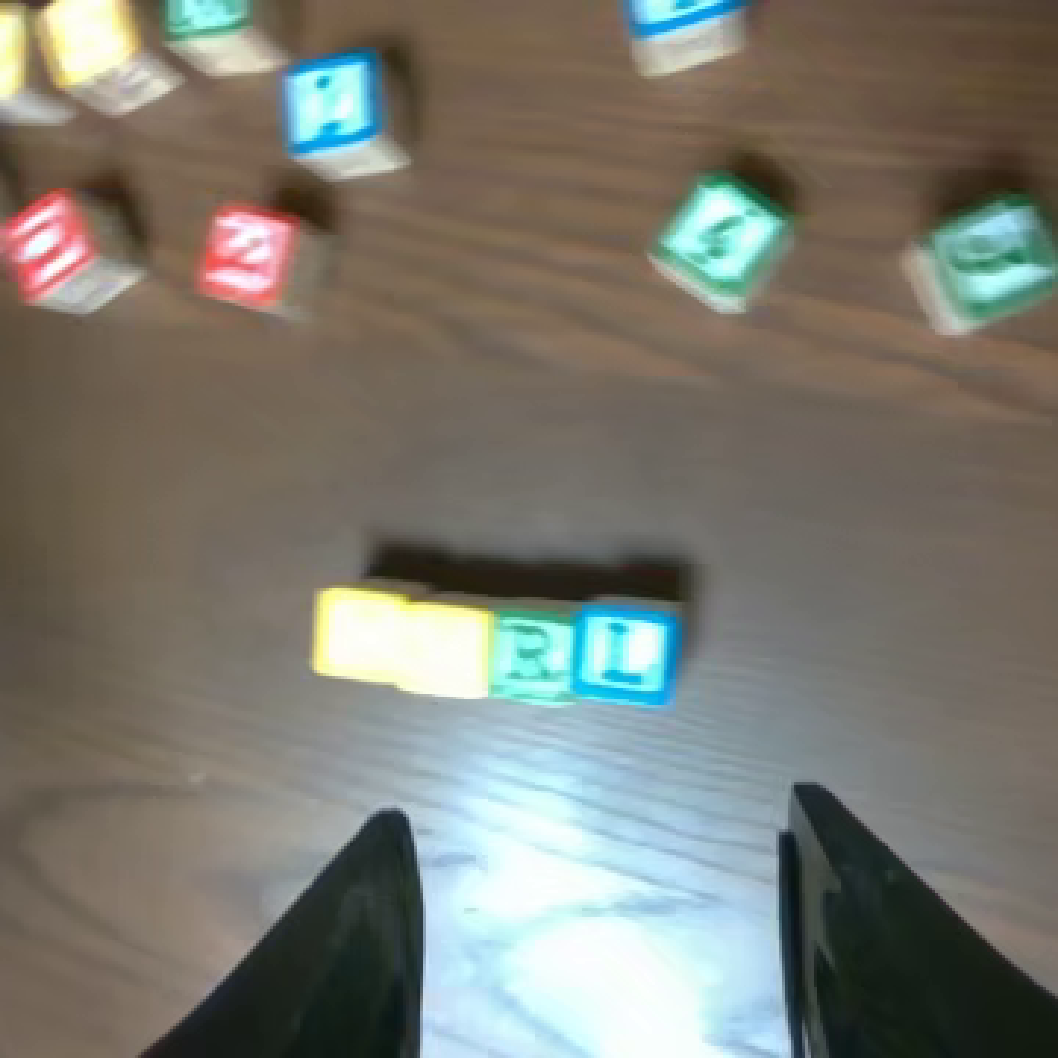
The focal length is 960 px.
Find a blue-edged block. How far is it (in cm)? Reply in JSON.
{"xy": [624, 630], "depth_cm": 30.7}
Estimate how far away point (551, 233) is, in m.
0.335
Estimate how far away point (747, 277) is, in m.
0.292
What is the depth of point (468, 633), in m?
0.318
